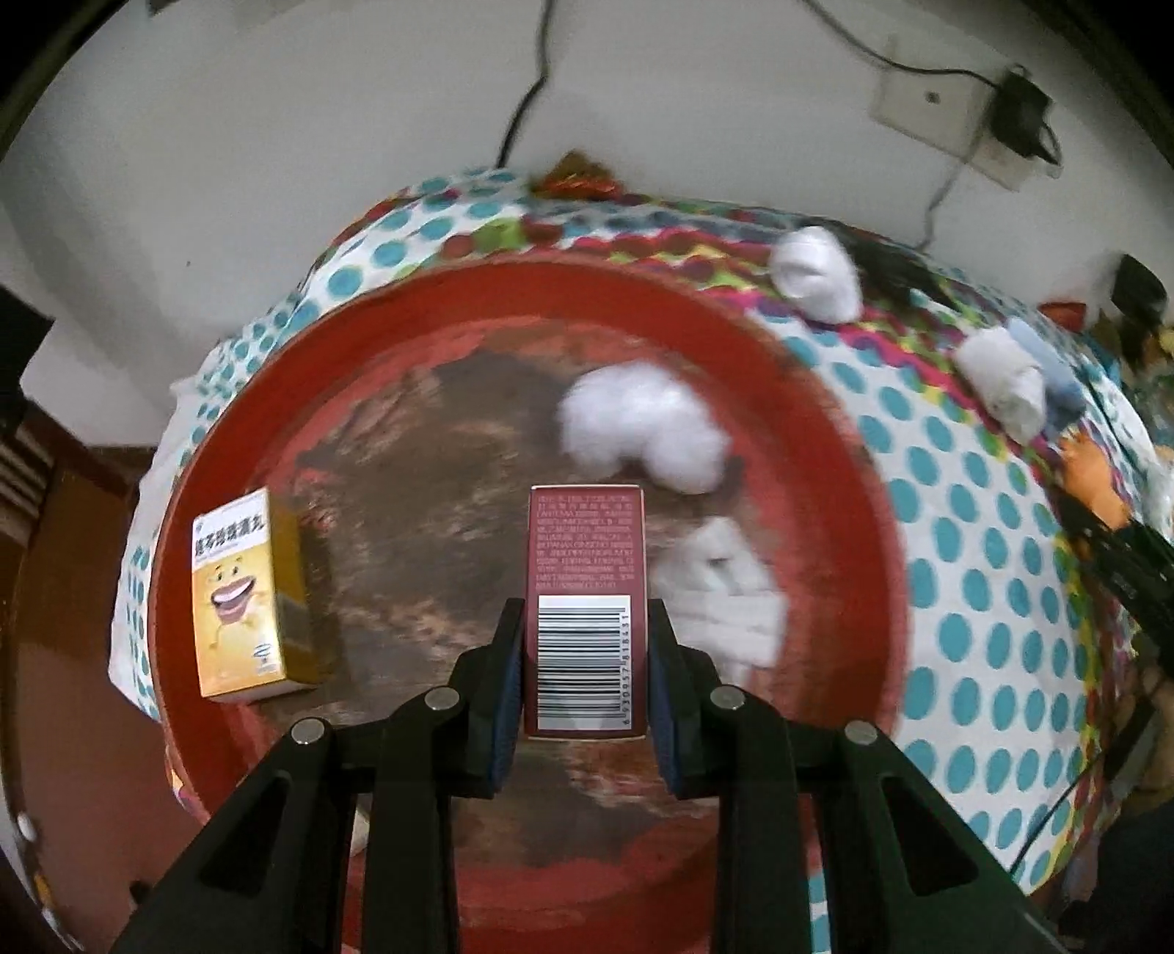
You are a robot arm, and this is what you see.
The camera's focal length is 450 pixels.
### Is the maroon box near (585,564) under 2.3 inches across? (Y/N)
Y

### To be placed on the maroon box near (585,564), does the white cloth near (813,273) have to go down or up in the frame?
down

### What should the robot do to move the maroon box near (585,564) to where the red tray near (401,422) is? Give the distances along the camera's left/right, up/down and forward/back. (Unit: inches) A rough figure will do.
4 inches left, 2 inches up and 4 inches forward

